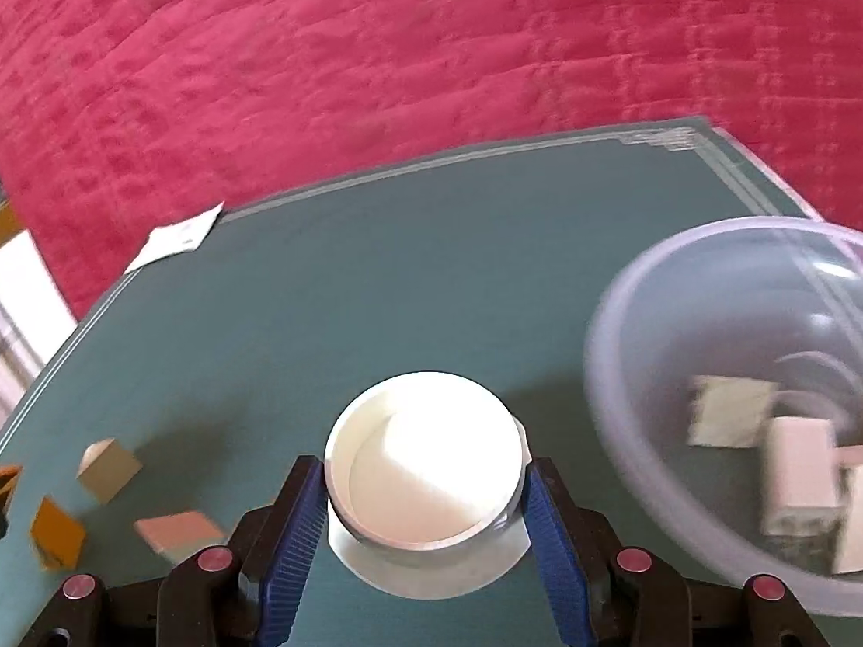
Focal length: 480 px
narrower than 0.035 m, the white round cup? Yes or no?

No.

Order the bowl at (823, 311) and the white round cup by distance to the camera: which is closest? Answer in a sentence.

I'd say the white round cup.

